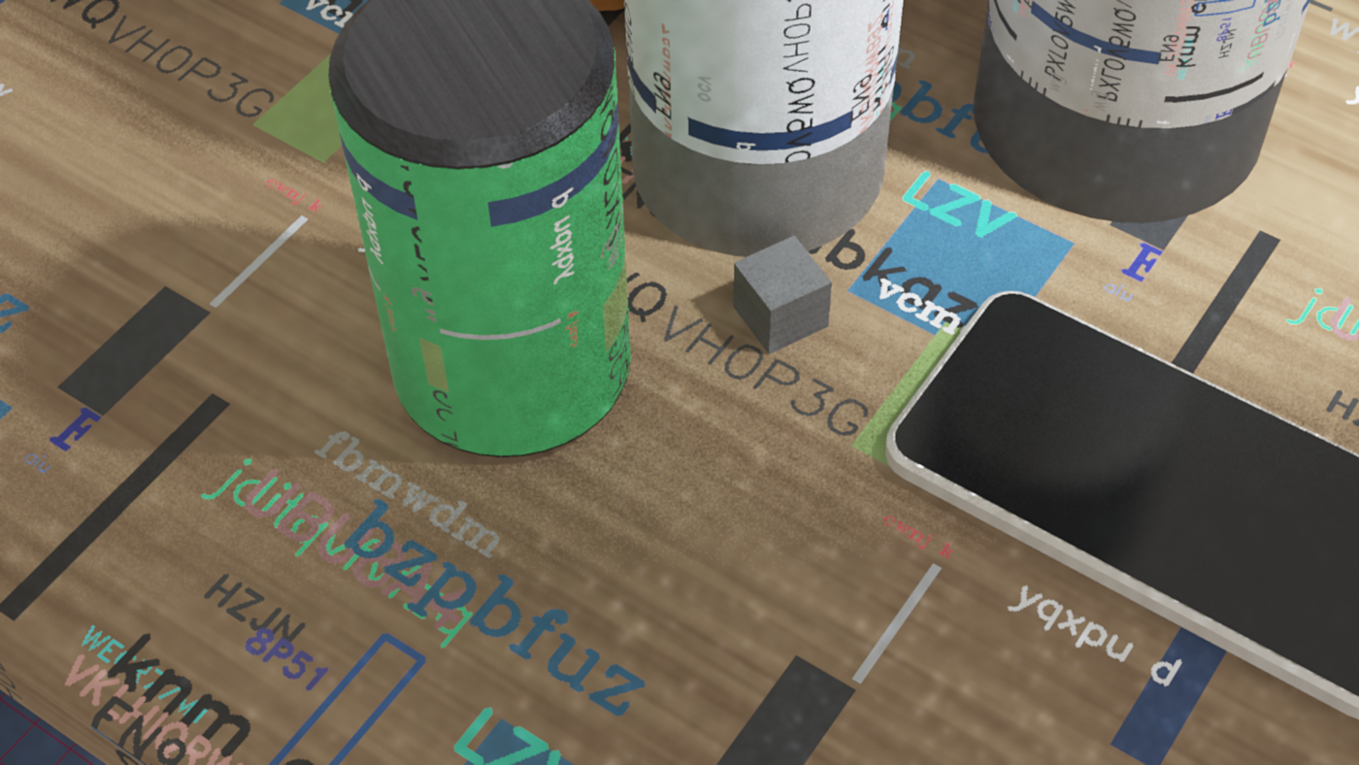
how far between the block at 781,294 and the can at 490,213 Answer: 116 mm
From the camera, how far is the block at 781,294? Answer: 542 mm
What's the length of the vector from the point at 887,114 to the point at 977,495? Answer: 117 mm
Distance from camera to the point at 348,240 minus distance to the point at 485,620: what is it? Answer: 76 mm
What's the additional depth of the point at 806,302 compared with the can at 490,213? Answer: 94 mm
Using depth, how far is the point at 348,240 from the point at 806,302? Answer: 138 mm
